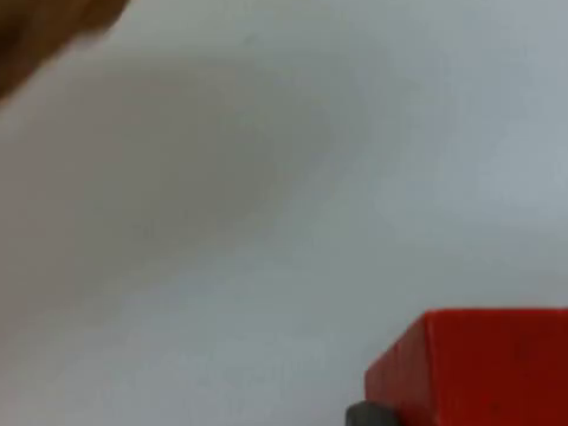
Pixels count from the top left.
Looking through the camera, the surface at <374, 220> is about 25 centimetres away.
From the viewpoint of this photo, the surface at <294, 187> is 24 centimetres away.
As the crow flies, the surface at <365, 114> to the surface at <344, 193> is 3 centimetres.
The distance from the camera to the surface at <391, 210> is 25 centimetres.
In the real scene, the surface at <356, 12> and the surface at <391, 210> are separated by 8 centimetres, point to point.
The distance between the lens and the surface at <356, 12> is 27 centimetres.
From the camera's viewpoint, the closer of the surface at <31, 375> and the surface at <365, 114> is the surface at <31, 375>.
